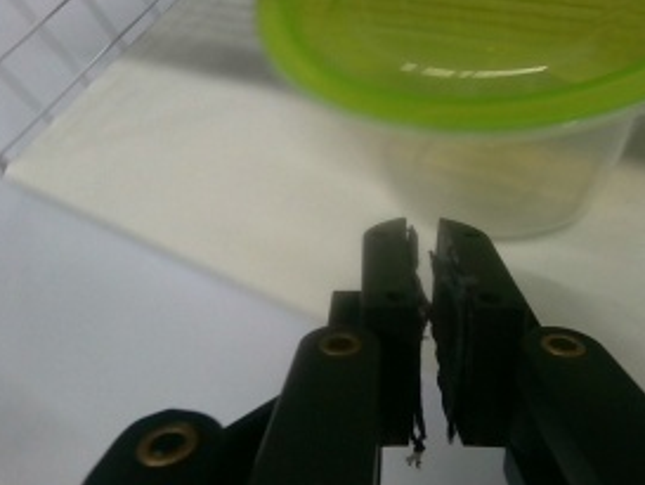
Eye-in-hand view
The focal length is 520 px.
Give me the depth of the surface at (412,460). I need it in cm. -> 12.5 cm
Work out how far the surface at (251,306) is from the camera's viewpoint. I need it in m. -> 0.170 m
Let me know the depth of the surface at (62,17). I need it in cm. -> 32.1 cm
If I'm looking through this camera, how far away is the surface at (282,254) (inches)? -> 6.4 in
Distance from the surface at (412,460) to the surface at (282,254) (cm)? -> 7.1 cm
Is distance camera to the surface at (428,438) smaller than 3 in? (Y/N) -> N
